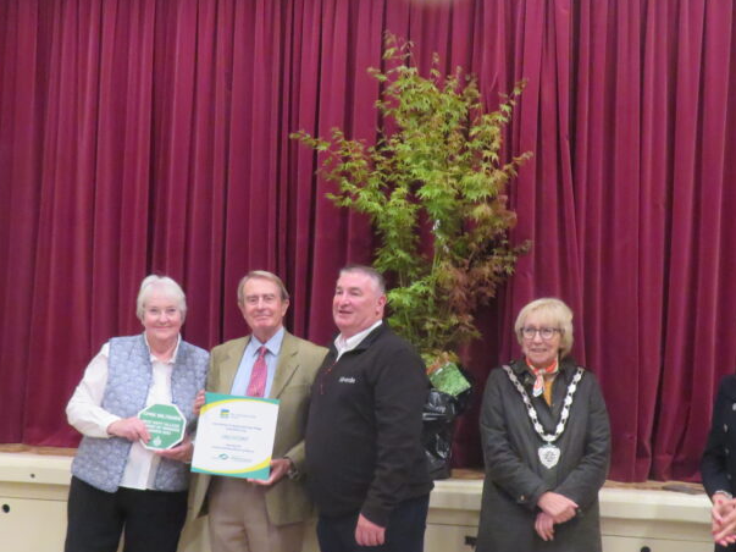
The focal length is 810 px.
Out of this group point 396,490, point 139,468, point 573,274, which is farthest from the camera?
point 573,274

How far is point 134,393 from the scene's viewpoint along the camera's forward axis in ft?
9.13

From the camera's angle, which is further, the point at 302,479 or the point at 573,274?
the point at 573,274

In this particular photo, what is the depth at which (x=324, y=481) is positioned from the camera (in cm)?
246

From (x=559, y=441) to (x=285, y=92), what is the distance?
2009 mm

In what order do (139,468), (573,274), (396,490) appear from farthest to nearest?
(573,274), (139,468), (396,490)

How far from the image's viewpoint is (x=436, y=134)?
10.2ft

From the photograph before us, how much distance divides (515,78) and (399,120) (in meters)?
0.68

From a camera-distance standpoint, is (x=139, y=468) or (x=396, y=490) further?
(x=139, y=468)

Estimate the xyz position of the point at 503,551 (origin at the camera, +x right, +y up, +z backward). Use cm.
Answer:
(43, -87, -252)

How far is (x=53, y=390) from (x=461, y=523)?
6.41 feet

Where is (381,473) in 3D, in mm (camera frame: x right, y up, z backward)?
(39, -573, -2325)

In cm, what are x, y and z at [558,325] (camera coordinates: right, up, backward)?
(61, -16, -261)

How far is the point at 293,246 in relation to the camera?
3.63 metres

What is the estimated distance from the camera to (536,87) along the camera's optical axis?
3487 mm

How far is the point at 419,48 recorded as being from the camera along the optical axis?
3643 mm

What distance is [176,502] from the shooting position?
280 cm

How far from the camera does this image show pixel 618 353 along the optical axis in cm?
337

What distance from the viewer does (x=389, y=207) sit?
3084 mm

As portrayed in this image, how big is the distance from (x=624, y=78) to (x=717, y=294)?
98 cm

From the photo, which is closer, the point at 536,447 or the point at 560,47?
the point at 536,447

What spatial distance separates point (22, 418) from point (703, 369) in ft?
9.87

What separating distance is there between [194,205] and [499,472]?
6.17 feet
